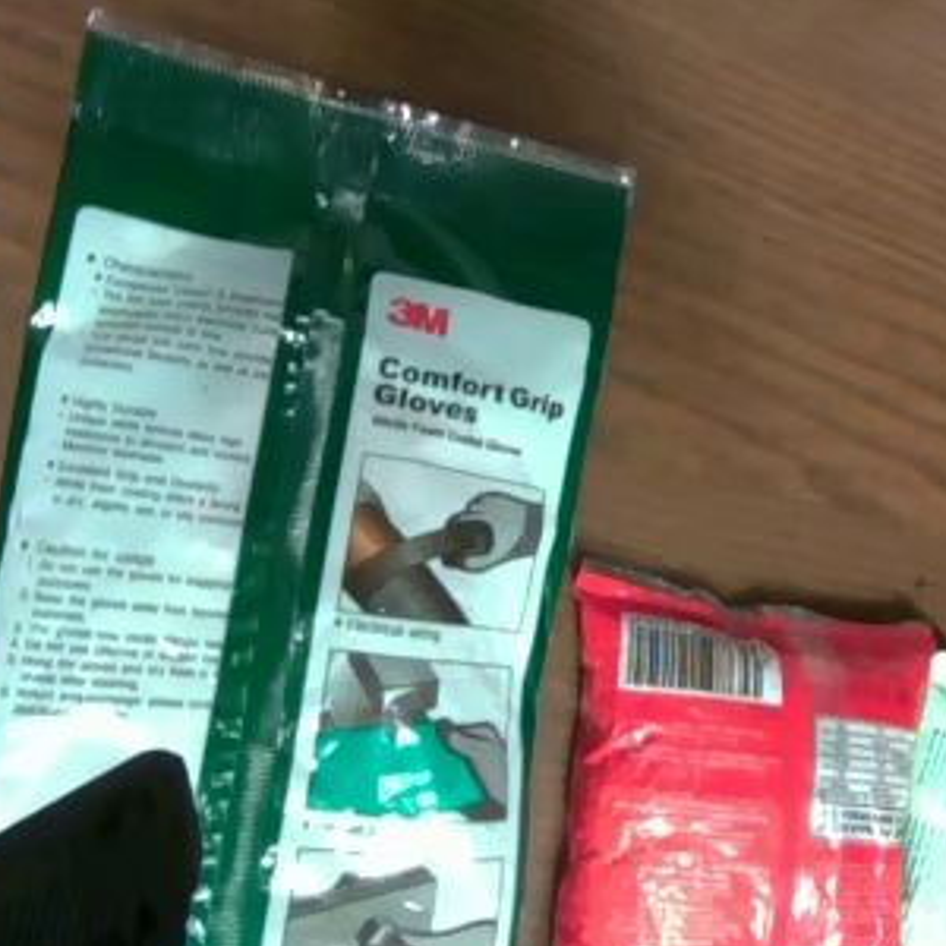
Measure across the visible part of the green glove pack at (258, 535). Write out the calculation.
True span ≈ 13.3 cm
Endpoints: (0, 486), (557, 592)
Apparent span = √((557 − 0)² + (592 − 486)²) = 567 px
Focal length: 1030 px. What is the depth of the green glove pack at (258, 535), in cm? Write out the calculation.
Depth = focal length × true span ÷ apparent span = 1030 × 13.3 ÷ 567 = 24.2 cm
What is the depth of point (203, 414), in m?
0.24
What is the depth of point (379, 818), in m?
0.24
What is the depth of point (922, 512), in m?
0.33
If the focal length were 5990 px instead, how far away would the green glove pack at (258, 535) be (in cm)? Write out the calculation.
Depth = focal length × true span ÷ apparent span = 5990 × 13.3 ÷ 567 = 140.5 cm
